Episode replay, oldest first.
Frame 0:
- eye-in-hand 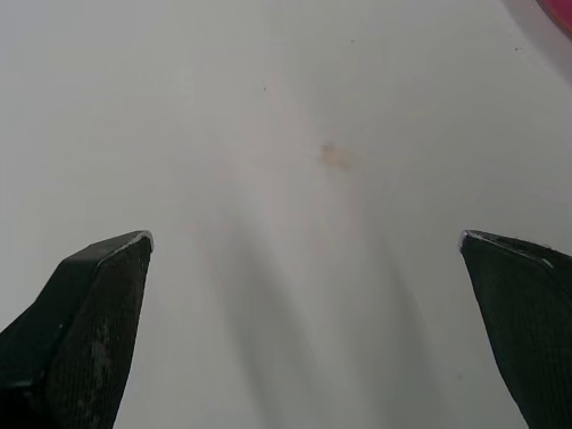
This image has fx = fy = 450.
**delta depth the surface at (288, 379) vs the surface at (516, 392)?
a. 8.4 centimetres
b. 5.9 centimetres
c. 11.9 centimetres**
b

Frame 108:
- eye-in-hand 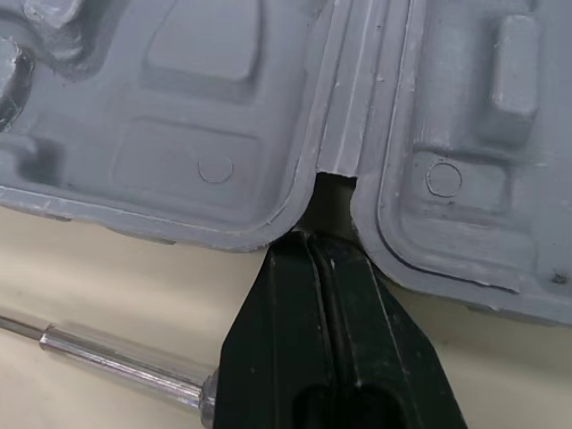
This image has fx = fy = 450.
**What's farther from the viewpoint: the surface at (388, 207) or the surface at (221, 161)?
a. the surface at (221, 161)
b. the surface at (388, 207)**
a

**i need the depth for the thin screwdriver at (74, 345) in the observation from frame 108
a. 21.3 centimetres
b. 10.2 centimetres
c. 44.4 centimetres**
b

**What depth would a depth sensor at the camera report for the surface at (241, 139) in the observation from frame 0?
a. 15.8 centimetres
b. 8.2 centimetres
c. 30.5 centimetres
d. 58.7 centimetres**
a

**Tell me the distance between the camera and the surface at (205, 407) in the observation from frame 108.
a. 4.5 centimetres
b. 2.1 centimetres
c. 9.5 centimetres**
c

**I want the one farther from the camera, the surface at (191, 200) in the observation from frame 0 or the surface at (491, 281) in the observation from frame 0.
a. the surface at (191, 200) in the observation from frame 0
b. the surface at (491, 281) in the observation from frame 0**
a

